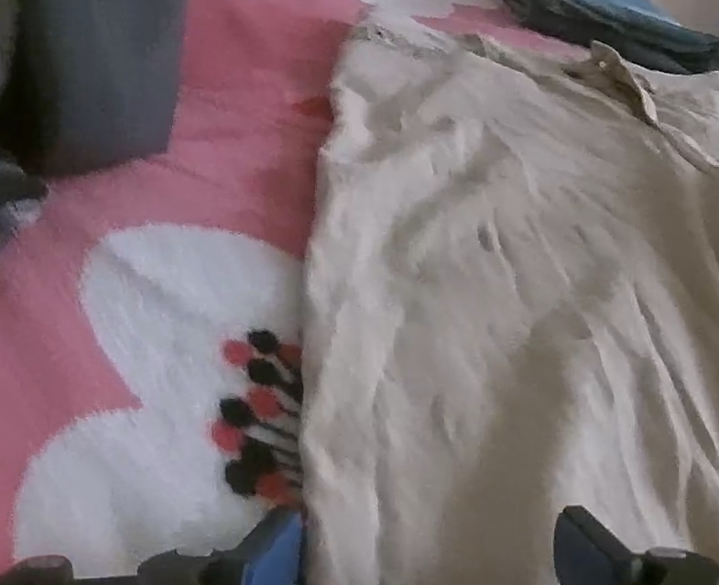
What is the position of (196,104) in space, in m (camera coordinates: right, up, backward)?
(-0.088, 0.100, -0.348)

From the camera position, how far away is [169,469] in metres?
0.174

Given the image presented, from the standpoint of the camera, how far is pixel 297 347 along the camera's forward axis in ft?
0.718

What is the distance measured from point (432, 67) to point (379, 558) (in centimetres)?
35.4

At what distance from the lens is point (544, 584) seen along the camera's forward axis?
15.9cm

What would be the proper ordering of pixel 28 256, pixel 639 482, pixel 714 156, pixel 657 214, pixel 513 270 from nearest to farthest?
pixel 639 482 < pixel 28 256 < pixel 513 270 < pixel 657 214 < pixel 714 156

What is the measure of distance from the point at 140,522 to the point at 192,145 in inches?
7.81

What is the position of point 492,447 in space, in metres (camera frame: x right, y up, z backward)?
(0.039, -0.046, -0.197)

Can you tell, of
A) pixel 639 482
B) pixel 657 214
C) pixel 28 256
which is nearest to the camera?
pixel 639 482

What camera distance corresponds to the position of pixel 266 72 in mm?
402

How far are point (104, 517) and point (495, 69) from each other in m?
0.400

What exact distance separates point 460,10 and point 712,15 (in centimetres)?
125.6

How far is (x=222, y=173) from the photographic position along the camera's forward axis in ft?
0.968

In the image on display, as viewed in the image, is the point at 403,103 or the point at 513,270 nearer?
the point at 513,270

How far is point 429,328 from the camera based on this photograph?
0.773 ft

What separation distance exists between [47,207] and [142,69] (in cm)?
7.3

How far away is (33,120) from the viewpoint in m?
0.243

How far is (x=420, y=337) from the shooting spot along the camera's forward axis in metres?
0.231

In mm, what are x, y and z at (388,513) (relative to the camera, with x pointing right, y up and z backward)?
(7, -58, -173)

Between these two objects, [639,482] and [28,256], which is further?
[28,256]

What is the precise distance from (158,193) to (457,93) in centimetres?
21.4

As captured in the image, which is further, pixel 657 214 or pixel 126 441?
pixel 657 214

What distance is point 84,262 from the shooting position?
0.762 ft
